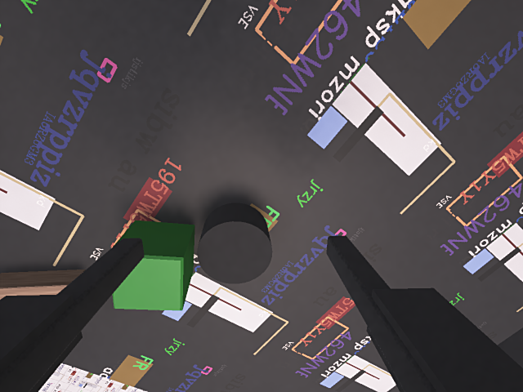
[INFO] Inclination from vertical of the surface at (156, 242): 0°
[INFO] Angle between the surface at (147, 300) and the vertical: 90°
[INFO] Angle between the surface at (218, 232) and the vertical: 90°
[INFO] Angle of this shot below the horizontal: 67°
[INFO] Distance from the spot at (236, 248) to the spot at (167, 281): 5 centimeters
